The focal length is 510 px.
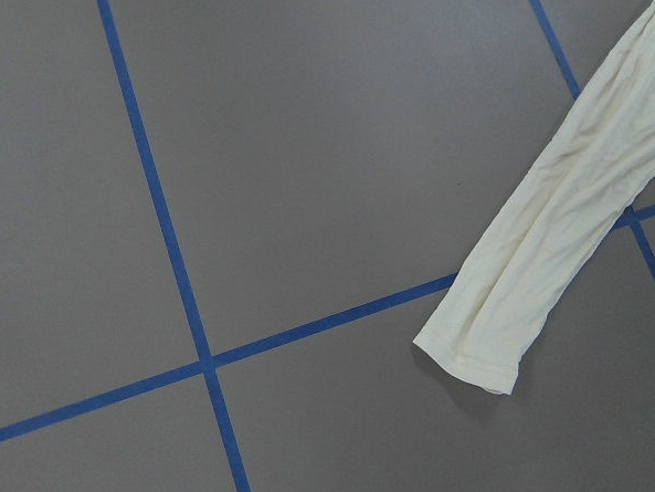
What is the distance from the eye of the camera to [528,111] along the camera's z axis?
1.582 ft

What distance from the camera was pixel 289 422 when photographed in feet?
1.367

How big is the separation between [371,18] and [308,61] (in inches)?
3.02

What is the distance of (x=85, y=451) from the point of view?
1.322 ft

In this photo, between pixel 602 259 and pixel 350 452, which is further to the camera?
pixel 602 259

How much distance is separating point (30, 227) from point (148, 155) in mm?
114

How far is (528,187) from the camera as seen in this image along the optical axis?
46.2 cm

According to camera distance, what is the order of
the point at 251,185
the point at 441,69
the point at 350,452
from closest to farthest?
the point at 350,452, the point at 251,185, the point at 441,69

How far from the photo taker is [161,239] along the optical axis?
43.8 cm

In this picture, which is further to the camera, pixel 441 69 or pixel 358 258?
pixel 441 69

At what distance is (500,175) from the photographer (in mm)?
468

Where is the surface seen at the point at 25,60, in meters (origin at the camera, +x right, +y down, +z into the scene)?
(-0.271, -0.167, 0.461)

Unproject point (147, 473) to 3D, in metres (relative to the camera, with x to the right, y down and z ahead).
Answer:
(-0.140, 0.178, 0.403)

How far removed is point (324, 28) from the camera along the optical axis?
0.486 metres

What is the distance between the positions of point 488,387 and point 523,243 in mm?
125

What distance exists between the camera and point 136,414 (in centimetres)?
41.1

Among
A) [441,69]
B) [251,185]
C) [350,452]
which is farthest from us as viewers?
[441,69]

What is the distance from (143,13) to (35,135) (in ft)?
0.485

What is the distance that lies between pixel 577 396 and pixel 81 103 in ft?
1.642

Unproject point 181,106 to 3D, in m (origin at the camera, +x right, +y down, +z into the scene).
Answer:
(-0.131, -0.125, 0.462)

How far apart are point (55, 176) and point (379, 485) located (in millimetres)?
374

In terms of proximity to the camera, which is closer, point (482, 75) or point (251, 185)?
point (251, 185)

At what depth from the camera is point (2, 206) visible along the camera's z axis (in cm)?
43.5
